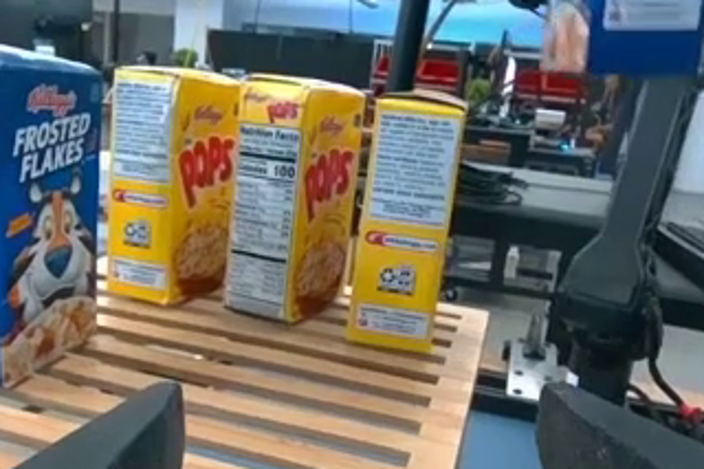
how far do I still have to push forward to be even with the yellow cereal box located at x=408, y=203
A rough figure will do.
234 millimeters
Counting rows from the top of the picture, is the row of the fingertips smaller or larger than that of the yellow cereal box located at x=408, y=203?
Larger
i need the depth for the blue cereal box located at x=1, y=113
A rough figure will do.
246 millimeters
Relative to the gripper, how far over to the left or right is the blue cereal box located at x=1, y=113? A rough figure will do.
Left: 114 millimeters
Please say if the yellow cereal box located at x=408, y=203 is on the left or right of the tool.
Right
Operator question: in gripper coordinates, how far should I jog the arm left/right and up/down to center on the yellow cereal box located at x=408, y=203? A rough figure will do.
Right: 41 millimeters and down: 22 millimeters
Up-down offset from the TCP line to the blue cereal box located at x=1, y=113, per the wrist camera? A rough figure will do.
Up: 29 millimeters
